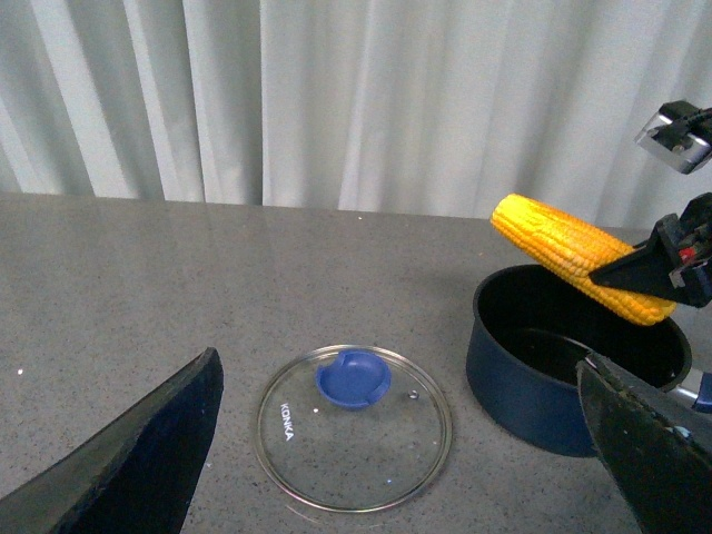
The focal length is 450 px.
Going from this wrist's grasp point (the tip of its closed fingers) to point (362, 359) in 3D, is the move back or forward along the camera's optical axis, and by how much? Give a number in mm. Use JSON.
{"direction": "forward", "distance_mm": 270}

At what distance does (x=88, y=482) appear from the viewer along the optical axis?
62 millimetres

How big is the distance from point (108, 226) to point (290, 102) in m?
0.345

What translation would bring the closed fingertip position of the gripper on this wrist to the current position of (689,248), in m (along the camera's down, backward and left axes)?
(-0.037, -0.182, -0.207)

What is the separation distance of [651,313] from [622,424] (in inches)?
11.84

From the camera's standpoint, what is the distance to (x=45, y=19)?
1.999ft

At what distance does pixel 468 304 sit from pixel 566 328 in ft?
0.368

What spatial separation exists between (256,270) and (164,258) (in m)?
0.137

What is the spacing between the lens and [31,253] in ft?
2.041

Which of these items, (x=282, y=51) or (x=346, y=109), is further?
(x=346, y=109)

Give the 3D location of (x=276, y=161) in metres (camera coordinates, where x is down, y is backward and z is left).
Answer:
(-0.174, -0.691, 0.122)

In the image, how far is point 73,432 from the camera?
0.366 m

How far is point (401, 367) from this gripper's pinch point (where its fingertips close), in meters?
0.338

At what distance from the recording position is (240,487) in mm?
324

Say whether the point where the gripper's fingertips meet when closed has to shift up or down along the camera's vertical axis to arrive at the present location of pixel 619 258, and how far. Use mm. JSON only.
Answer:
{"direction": "up", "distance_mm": 32}

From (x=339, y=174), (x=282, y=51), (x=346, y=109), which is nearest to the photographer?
(x=282, y=51)

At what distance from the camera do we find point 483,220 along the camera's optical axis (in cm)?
72.9

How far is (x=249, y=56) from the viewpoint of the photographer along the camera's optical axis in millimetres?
633

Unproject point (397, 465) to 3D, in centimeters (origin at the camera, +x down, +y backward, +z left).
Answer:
(14.8, -34.1, -3.3)

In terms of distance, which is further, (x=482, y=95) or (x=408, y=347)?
(x=482, y=95)

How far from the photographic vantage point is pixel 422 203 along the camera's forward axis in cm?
74.6

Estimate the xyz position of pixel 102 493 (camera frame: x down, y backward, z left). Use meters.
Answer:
(0.031, -0.061, 0.035)

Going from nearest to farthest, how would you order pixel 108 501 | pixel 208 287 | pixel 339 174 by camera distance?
pixel 108 501
pixel 208 287
pixel 339 174

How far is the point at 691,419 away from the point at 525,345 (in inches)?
16.09

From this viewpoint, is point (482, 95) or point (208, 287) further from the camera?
point (482, 95)

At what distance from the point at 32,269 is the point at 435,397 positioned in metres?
0.544

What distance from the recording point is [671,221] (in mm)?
300
